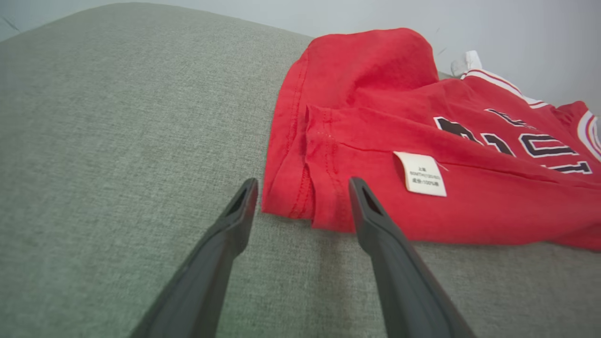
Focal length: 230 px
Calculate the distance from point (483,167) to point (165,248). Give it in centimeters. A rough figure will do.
20
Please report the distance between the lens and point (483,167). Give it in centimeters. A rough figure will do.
15
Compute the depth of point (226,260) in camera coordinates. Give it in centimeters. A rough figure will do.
7
